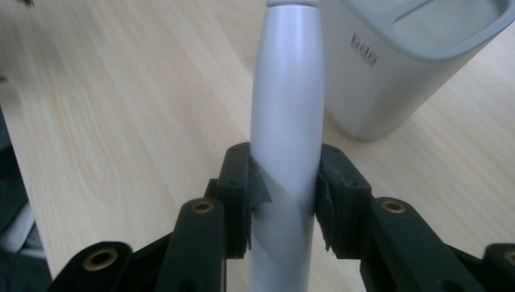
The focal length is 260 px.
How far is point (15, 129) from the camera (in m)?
0.259
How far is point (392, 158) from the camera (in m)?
0.226
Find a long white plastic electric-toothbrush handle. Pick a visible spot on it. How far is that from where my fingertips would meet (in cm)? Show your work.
Where the fingertips would meet: pixel (277, 166), depth ≈ 11.2 cm
Long white plastic electric-toothbrush handle: pixel (288, 77), depth ≈ 8.2 cm
Forward = object depth - fingertip depth = 8.2 - 11.2 = -3.0 cm
Right of the fingertips ≈ 0.1 cm
Down from the fingertips ≈ -3.0 cm
Total distance = √(forward² + right² + down²) = √((-3.0)² + 0.1² + (-3.0)²) = 4.2 cm
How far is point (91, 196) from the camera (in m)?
0.231
